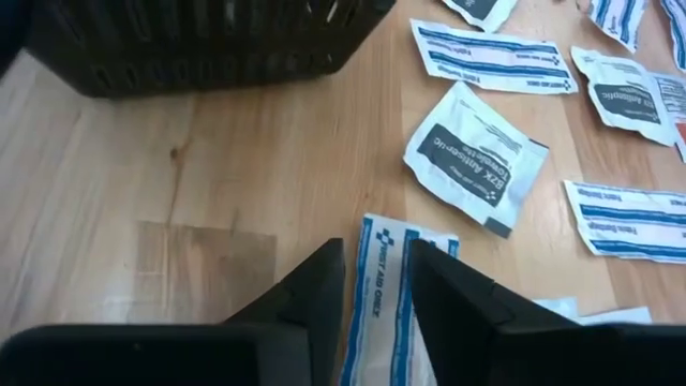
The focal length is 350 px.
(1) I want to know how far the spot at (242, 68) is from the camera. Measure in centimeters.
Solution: 11.0 centimeters
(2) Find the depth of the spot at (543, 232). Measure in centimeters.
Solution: 13.6 centimeters
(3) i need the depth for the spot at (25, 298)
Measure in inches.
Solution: 3.4 inches
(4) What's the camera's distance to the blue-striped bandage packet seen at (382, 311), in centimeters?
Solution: 10.8 centimeters
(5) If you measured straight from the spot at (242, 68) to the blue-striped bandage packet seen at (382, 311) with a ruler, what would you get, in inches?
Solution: 3.5 inches
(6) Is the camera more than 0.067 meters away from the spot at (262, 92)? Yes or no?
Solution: yes
